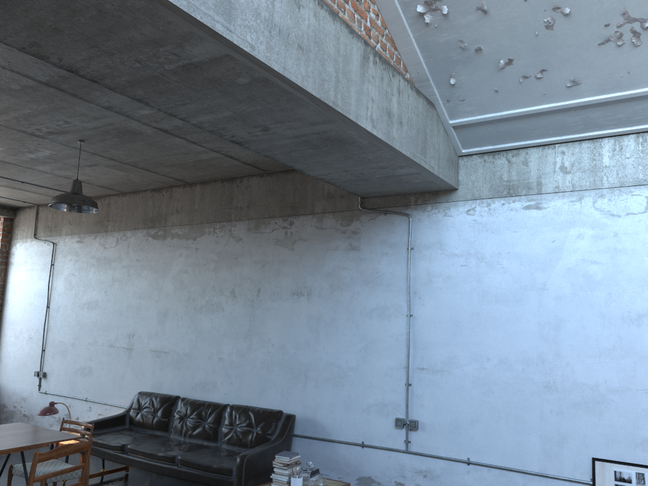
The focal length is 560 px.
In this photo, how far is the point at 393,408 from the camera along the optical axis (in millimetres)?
5771

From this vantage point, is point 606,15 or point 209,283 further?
point 209,283

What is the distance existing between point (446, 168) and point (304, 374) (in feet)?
9.22

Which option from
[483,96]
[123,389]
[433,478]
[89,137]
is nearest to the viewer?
[483,96]

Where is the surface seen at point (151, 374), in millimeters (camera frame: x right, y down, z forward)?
(-2376, 1809, 7732)

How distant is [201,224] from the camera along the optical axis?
25.0 ft

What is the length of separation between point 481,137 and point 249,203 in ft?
10.1

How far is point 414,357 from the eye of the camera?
18.8ft

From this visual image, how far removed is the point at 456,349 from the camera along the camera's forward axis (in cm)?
550

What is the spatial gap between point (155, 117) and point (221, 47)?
263 cm

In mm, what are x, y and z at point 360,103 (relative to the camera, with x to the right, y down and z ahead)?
(259, -993, 3995)

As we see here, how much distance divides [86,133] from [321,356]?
3.48 m

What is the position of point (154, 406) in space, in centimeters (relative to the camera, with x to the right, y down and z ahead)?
(-214, 206, 708)

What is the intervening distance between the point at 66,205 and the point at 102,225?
266cm

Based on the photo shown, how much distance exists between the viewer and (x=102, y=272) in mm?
8614

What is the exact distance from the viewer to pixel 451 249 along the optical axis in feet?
18.6

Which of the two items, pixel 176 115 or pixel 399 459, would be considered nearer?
pixel 176 115

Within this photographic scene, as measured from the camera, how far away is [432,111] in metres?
5.20

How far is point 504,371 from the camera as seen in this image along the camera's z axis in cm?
523

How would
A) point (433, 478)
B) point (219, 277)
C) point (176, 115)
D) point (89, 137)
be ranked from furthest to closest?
point (219, 277) → point (89, 137) → point (433, 478) → point (176, 115)

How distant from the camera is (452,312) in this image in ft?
18.3

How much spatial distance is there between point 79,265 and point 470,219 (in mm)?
6344

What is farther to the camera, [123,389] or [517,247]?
[123,389]
